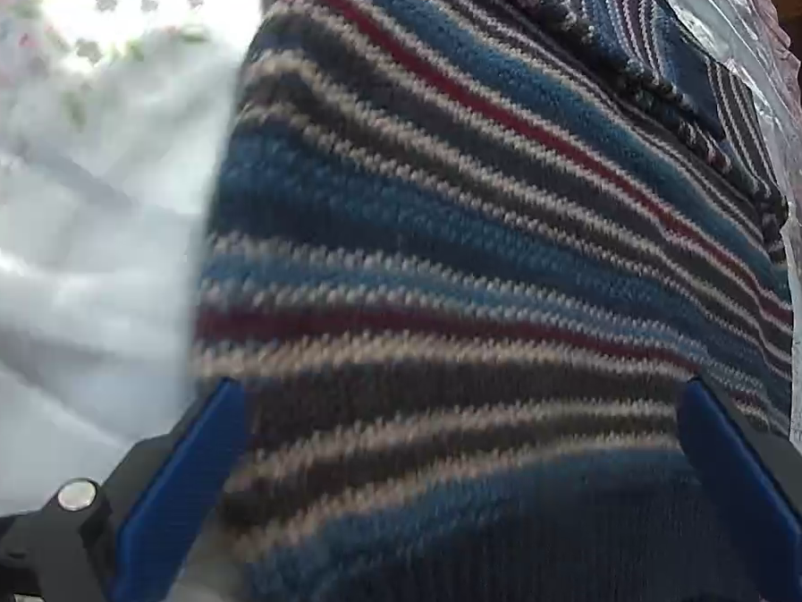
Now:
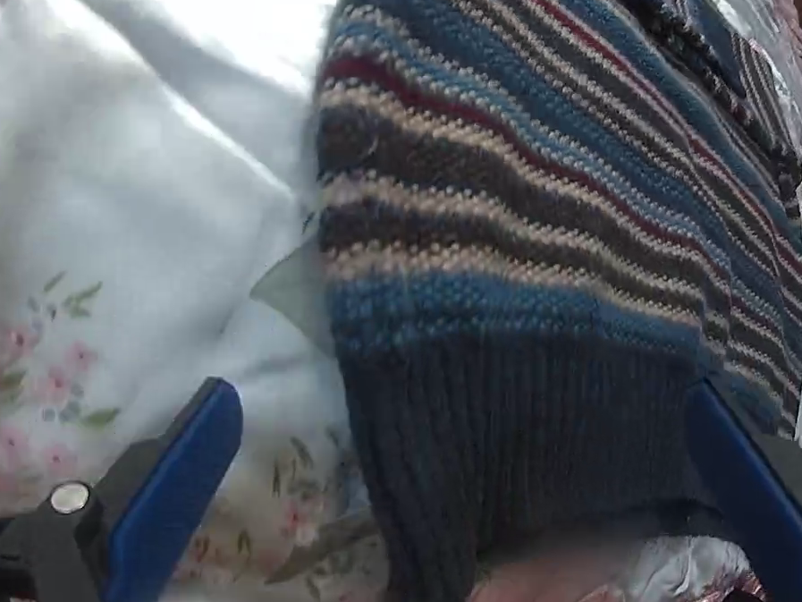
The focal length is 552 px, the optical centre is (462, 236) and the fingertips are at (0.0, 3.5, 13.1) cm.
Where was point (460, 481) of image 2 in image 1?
out of view
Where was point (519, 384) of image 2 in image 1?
[457, 577]
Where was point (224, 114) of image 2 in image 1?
[94, 405]
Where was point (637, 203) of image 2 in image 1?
[596, 325]
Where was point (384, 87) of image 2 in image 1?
[264, 337]
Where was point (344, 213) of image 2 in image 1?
[236, 501]
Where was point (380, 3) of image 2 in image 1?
[249, 223]
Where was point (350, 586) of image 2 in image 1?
out of view
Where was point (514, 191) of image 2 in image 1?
[442, 383]
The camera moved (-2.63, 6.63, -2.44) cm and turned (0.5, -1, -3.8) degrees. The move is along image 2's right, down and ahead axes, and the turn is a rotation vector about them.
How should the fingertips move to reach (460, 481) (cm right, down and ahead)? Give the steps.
Match in image 1: out of view, so can't triangulate
Depth ≈ 15.4 cm
Right of the camera ≈ -0.1 cm
Down from the camera ≈ 7.4 cm
Offset = (right, down, depth) - fingertips = (-0.1, 7.4, 15.4) - (0.0, 3.5, 13.1) = (-0.1, 3.9, 2.3) cm
Between the fingers? no
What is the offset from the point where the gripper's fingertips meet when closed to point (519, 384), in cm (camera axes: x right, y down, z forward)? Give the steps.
Match in image 1: (457, 577)
Lens distortion: too large to triangulate
Depth ≈ 17.9 cm
Right of the camera = (x - centre x) · depth / focal length = (519 - 462) · 17.9 / 552 = 1.8 cm
Down from the camera = (y - centre y) · depth / focal length = (384 - 236) · 17.9 / 552 = 4.8 cm
Offset = (right, down, depth) - fingertips = (1.8, 4.8, 17.9) - (0.0, 3.5, 13.1) = (1.8, 1.3, 4.8) cm
Between the fingers? no
